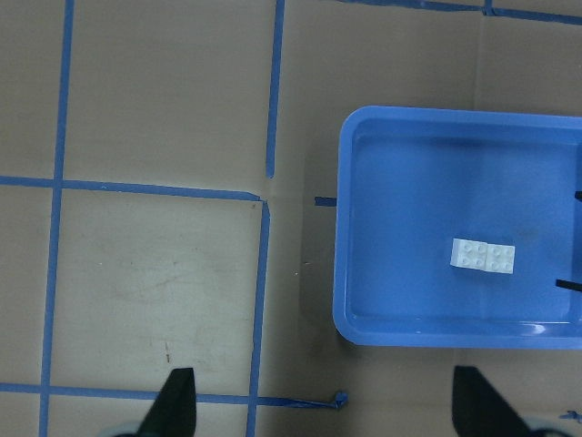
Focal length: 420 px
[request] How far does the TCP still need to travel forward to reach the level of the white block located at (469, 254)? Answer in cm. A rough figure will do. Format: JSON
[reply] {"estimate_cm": 33}
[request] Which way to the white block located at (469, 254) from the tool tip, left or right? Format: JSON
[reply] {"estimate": "right"}
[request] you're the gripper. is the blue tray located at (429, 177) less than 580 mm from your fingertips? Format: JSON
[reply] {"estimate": true}
